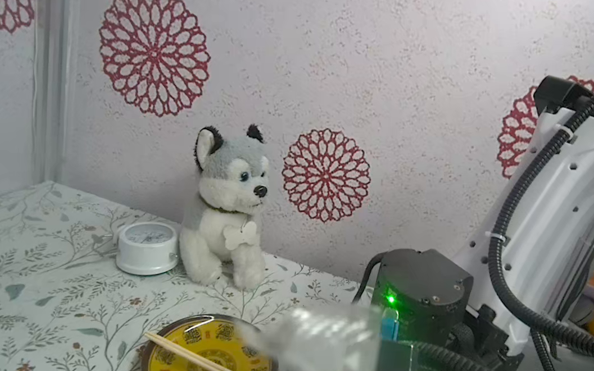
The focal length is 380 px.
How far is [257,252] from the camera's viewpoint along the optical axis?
2.091 ft

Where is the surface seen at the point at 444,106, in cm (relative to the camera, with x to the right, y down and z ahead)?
(26.1, -13.1, 64.0)

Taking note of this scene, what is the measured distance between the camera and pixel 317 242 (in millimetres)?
767

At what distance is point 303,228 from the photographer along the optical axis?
76.9 centimetres

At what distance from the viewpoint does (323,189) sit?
2.421 ft

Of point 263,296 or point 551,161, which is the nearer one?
point 551,161

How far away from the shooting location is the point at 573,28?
1.821 feet

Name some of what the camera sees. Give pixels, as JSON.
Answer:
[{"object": "clear sleeve", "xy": [315, 339]}]

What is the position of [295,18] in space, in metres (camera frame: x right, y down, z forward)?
(0.003, -0.272, 0.678)

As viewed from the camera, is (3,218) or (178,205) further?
(178,205)

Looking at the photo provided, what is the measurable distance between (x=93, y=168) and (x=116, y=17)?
11.21 inches

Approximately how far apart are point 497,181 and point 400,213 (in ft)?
0.612

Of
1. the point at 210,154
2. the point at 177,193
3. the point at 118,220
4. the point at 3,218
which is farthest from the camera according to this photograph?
the point at 177,193

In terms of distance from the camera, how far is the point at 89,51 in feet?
2.628

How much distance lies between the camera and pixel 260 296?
2.070 feet

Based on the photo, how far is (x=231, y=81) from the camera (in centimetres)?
73.8

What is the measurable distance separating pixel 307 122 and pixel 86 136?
1.490 feet

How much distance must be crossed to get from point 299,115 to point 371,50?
0.558ft
